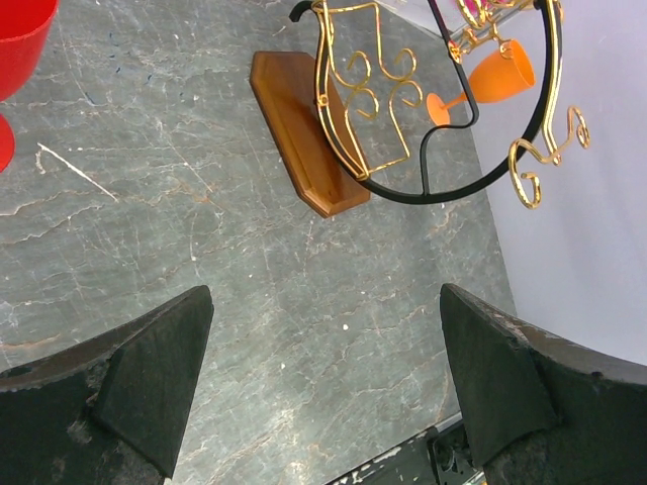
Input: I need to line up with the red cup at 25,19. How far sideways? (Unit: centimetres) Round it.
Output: 15 cm left
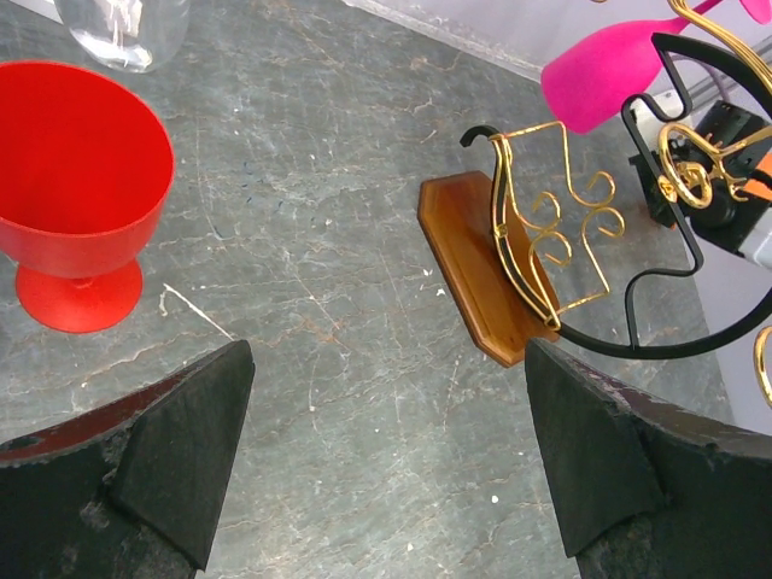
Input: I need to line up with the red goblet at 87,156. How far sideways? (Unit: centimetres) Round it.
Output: 16 cm left
